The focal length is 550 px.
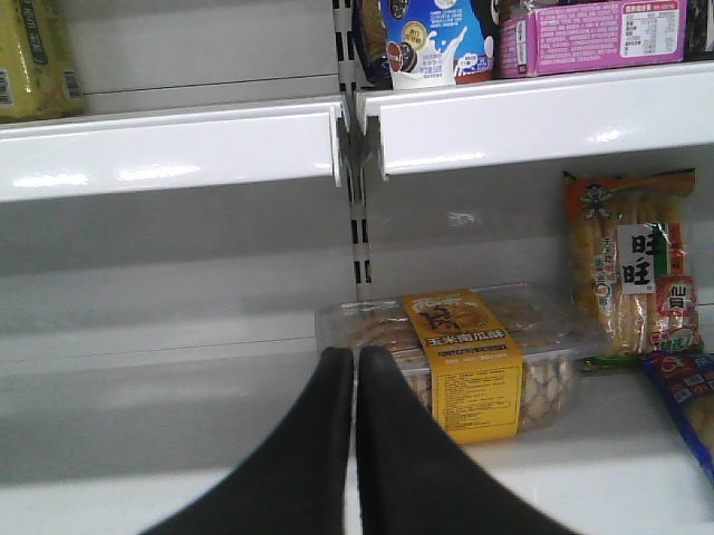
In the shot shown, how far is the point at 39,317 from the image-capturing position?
64.1cm

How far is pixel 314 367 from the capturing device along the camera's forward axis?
2.033 ft

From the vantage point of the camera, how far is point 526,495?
40.6 centimetres

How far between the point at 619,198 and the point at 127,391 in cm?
55.9

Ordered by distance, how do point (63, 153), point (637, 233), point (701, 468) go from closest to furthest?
point (63, 153) → point (701, 468) → point (637, 233)

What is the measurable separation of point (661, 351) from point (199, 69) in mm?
543

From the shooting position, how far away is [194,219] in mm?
608

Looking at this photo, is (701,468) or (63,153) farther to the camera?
(701,468)

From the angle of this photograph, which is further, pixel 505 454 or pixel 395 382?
pixel 505 454

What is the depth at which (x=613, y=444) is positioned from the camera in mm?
450

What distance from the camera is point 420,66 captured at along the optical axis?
0.343 meters

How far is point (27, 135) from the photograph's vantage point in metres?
0.248

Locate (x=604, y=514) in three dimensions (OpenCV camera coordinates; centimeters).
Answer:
(16.9, 18.2, 38.2)

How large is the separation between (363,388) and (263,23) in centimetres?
53.3

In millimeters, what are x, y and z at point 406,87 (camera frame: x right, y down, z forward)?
(31, -105, 353)

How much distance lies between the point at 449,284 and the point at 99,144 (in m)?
0.450

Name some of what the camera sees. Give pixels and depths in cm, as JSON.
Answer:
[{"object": "boxed snack", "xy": [469, 357], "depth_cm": 43.0}]

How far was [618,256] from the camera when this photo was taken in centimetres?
55.5
